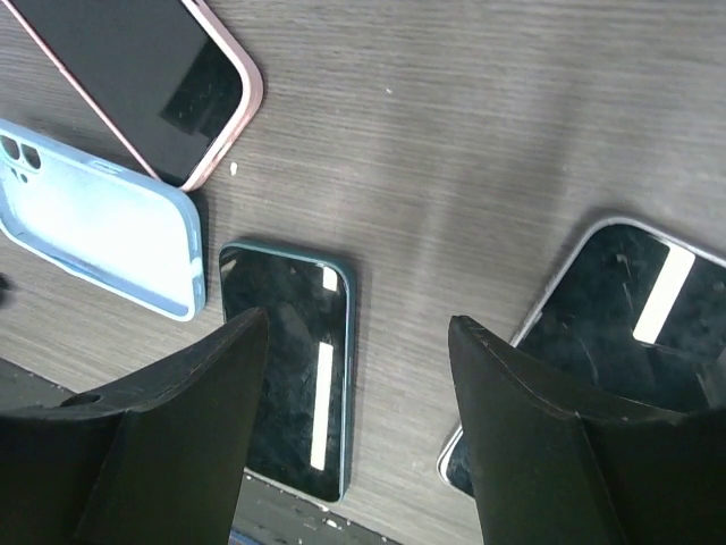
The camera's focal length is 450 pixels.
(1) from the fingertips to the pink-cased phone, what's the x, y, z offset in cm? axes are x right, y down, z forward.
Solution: (-4.3, -9.6, 2.8)
